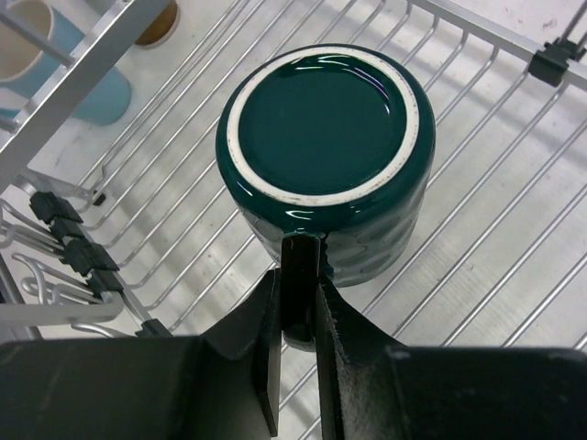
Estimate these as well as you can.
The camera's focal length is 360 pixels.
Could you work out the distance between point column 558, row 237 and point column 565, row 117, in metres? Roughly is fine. 0.09 m or so.
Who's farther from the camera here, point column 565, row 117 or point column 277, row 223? I'd go with point column 565, row 117.
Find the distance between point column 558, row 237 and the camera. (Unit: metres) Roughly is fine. Roughly 0.24 m from the viewpoint.
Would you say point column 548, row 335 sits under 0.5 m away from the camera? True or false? True
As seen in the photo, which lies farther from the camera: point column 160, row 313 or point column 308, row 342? Point column 160, row 313 is deeper.
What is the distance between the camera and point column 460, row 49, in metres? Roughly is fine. Looks like 0.28 m.
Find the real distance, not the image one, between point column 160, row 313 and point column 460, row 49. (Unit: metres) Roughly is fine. Roughly 0.34 m in a straight line.
